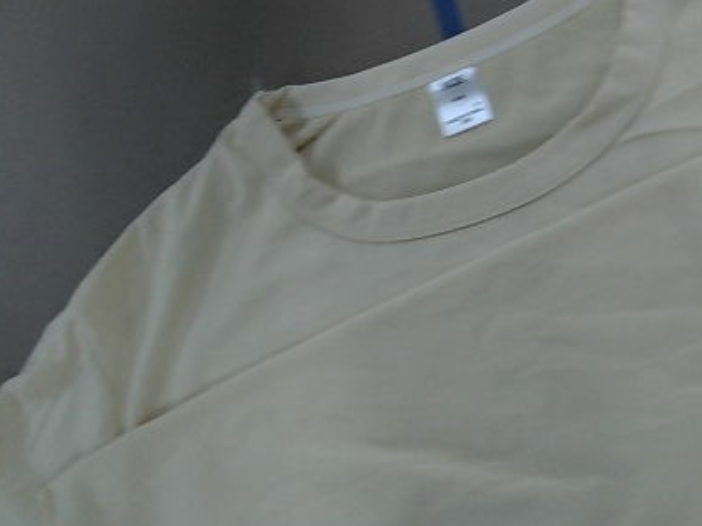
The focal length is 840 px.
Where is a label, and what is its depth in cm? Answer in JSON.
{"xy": [459, 100], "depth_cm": 35.8}
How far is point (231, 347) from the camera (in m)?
0.378
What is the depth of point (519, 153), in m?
0.345
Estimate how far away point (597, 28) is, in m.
0.342
